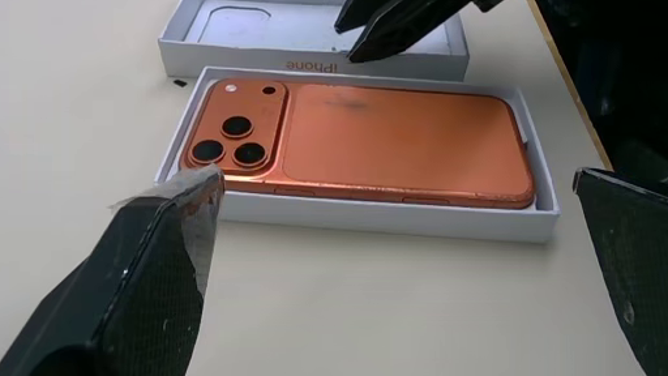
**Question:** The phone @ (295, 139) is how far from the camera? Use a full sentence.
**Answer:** The phone @ (295, 139) is at a depth of 24.8cm.

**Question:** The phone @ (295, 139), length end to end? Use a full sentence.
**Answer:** At its longest, the phone @ (295, 139) measures roughly 16.0cm.

